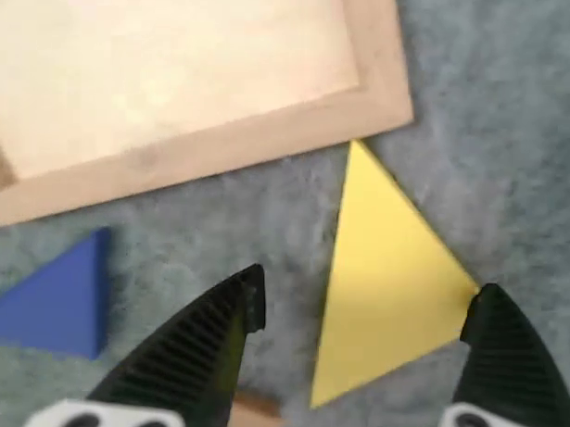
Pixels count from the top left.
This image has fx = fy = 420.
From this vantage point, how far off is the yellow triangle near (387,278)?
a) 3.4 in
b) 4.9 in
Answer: b) 4.9 in
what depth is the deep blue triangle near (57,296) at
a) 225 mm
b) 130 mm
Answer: b) 130 mm
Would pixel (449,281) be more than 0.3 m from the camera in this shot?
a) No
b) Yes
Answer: a) No
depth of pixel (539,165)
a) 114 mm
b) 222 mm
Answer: a) 114 mm
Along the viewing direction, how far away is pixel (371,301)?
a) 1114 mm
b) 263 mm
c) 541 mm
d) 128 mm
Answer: d) 128 mm
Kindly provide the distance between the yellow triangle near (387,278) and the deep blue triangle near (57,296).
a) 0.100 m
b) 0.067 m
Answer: a) 0.100 m
